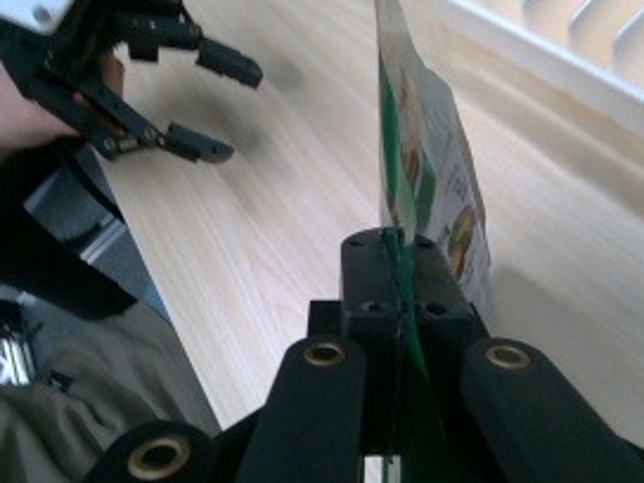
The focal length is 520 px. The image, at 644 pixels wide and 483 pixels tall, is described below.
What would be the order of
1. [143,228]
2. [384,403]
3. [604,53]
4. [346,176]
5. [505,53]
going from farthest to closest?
1. [143,228]
2. [346,176]
3. [505,53]
4. [604,53]
5. [384,403]

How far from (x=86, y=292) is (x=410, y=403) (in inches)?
21.90

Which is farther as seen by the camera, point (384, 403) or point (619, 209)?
point (619, 209)

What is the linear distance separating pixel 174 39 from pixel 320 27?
109 millimetres

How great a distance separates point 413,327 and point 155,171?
355 millimetres

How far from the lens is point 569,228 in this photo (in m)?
0.239

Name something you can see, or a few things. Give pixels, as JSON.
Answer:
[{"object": "bag", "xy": [422, 171]}]

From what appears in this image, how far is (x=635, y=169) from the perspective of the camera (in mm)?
233

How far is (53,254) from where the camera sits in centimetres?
53.3

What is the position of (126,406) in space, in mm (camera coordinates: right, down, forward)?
(-146, 123, 390)

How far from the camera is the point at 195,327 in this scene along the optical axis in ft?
1.078

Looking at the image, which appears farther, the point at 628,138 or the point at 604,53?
the point at 628,138

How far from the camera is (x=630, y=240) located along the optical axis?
225 mm

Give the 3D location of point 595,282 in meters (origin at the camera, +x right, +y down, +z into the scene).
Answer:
(0.122, 0.018, 0.226)

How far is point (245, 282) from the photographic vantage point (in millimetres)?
321

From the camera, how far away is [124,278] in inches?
53.55

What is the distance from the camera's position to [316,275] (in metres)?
0.298

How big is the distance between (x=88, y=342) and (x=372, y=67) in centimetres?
34.2
